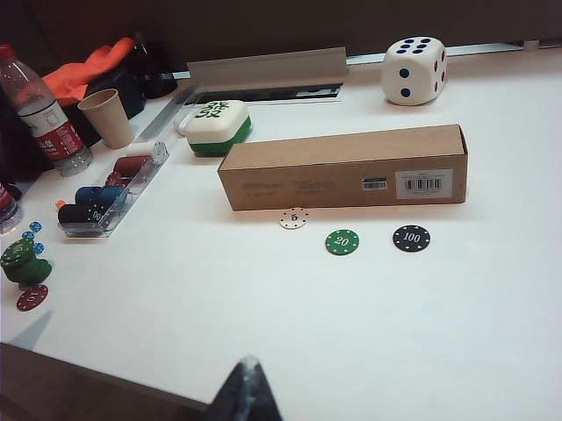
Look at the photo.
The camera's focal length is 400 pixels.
(1) Give the depth of the spot at pixel (539, 256) relative to the camera.
A) 191 mm B) 46 mm C) 386 mm D) 94 mm
Solution: C)
(2) depth from camera for the spot at pixel (248, 334)
A) 392 mm B) 644 mm
Solution: A)
(3) Okay, the spot at pixel (299, 153) versus the spot at pixel (477, 89): which one's closer to the camera?
A) the spot at pixel (299, 153) B) the spot at pixel (477, 89)
Solution: A)
(4) need distance the spot at pixel (539, 256) to the spot at pixel (305, 50)
A) 622 mm B) 435 mm
Solution: A)
